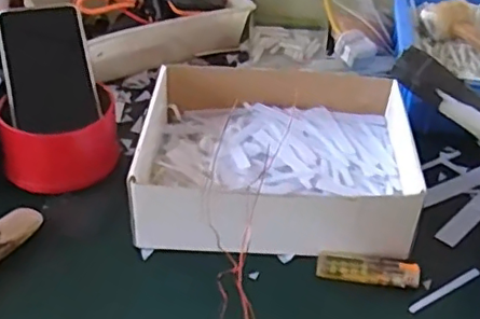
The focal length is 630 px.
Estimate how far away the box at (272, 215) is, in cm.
59.5
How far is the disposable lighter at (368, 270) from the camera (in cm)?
53.1
